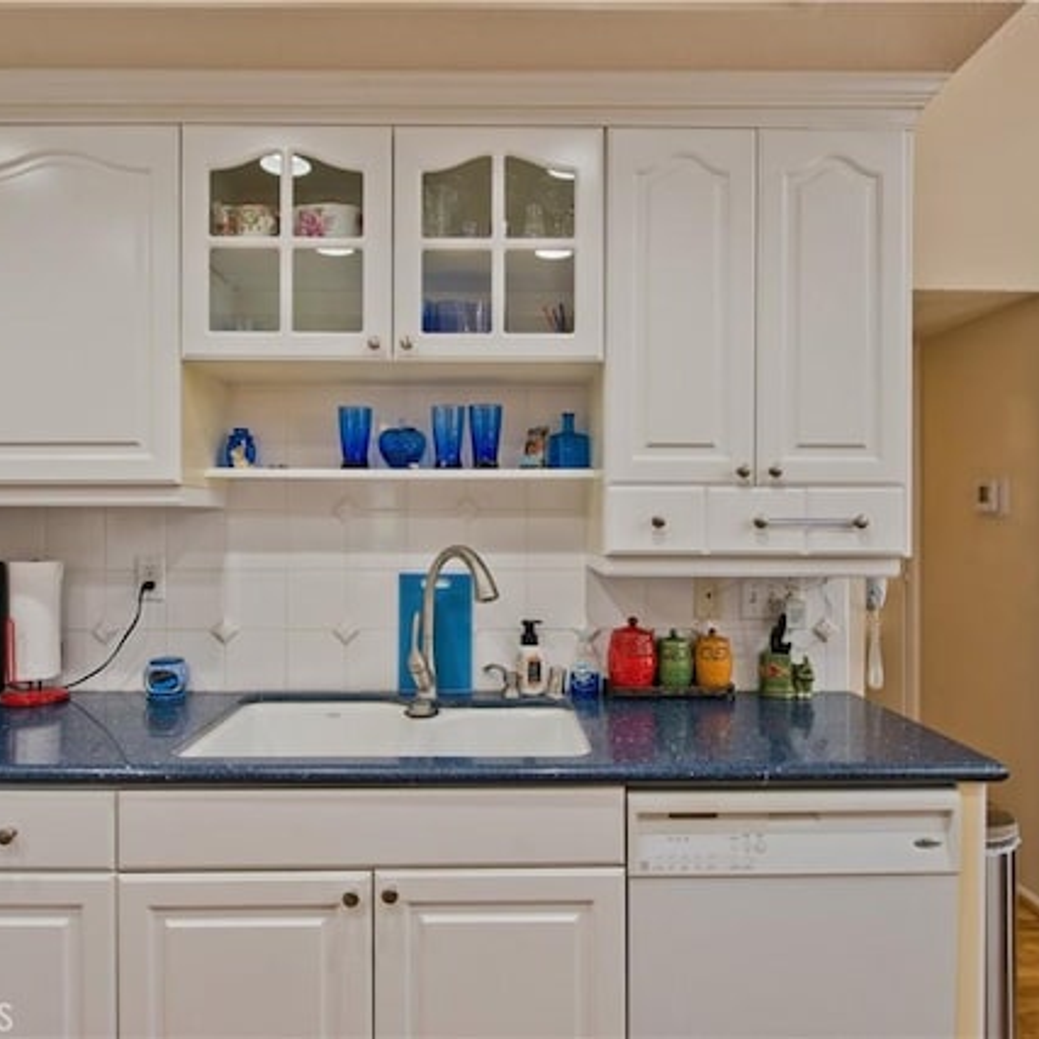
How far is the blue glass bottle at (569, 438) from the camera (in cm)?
210.7
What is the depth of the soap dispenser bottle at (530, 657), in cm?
216.0
